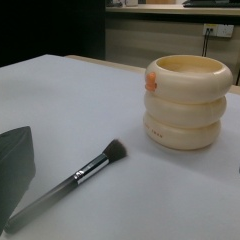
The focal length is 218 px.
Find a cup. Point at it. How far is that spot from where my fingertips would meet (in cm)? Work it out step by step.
Where the fingertips would meet: at (134, 132), depth ≈ 11.2 cm
Cup: at (186, 103), depth ≈ 24.1 cm
Ahead = object depth - fingertip depth = 24.1 - 11.2 = 12.9 cm
Right of the fingertips ≈ 6.7 cm
Down from the fingertips ≈ -2.4 cm
Distance = √(ahead² + right² + down²) = √(12.9² + 6.7² + (-2.4)²) = 14.7 cm
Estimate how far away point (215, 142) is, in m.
0.287
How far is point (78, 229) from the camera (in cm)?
18.6
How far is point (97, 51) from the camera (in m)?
1.509
